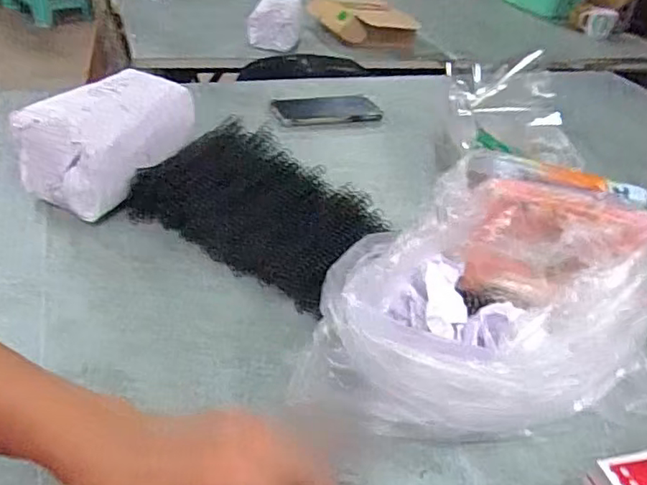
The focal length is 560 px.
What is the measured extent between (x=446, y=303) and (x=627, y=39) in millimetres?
2412

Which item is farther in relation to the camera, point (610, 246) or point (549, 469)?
point (610, 246)

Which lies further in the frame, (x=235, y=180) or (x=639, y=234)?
(x=235, y=180)

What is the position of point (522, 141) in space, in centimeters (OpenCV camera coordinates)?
(29.4, -14.9, 82.6)

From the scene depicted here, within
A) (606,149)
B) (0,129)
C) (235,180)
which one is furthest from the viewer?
(606,149)

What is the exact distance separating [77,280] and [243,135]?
0.260 meters

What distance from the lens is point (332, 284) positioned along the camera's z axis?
469 mm

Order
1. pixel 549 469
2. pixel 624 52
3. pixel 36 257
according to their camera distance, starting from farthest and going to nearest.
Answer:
pixel 624 52
pixel 36 257
pixel 549 469

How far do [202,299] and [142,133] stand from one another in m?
0.211

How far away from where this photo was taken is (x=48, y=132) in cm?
56.7

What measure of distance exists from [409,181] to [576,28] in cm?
212.9

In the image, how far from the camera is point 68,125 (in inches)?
22.18

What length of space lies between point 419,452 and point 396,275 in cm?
13.4

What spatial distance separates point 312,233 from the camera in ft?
1.986

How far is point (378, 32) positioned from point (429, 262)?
4.578 ft

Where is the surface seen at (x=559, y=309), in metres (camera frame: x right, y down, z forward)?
(0.180, 0.051, 0.426)

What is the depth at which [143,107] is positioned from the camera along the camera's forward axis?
2.073ft

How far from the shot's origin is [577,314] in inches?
16.74

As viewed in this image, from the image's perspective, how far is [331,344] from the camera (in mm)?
452

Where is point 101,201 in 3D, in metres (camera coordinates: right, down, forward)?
(-0.233, -0.043, 0.587)

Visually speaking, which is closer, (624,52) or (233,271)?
(233,271)

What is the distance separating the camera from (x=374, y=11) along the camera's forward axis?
1.777 metres

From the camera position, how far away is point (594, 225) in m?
0.512
